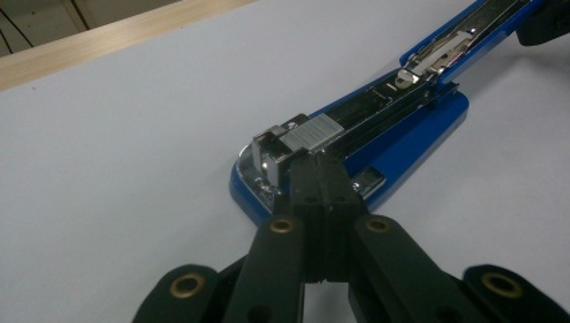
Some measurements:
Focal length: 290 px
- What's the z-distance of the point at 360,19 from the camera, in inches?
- 9.5 inches
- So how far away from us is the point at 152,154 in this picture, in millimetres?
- 149 millimetres
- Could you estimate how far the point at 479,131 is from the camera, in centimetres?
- 15.7 centimetres
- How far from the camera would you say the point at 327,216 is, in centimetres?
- 7.3 centimetres
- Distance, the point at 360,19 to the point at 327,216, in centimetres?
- 21.9 centimetres
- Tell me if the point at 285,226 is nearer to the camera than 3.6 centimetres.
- No
